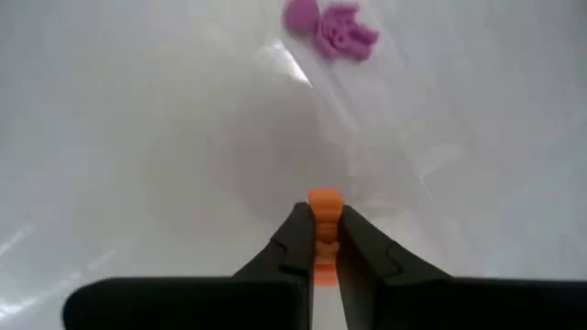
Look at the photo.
* **camera range to the small orange trinket at pixel x=322, y=205:** 9.6 centimetres
* **lens-to-table at pixel x=138, y=137 distance:** 13.0 centimetres
* **viewer distance to pixel x=180, y=164:** 13.3 centimetres
* **pixel x=226, y=173 z distance from camera:** 13.5 centimetres
* **depth to pixel x=94, y=249:** 13.5 centimetres
* **estimated depth of pixel x=38, y=110:** 12.5 centimetres
* **pixel x=327, y=122 distance to camera:** 13.5 centimetres
